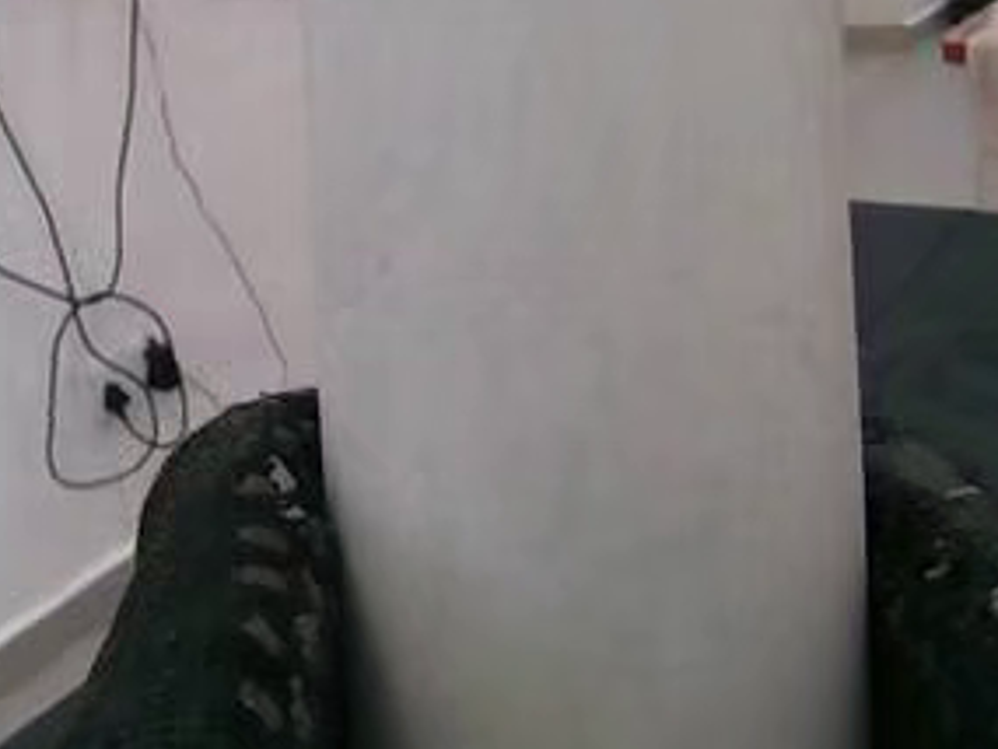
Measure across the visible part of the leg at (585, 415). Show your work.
Actual size ≈ 3.0 cm
Opposite edges: (326, 428), (857, 403)
Size in pixels = √((857 − 326)² + (428 − 403)²) = 532 px
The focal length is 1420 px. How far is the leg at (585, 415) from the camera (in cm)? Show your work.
Depth = focal length × actual size ÷ size in pixels = 1420 × 3.0 ÷ 532 = 8.0 cm
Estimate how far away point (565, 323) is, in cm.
7.3
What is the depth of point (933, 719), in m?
0.073
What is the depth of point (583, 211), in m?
0.072
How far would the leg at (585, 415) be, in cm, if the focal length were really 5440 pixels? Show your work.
Depth = focal length × actual size ÷ size in pixels = 5440 × 3.0 ÷ 532 = 30.7 cm
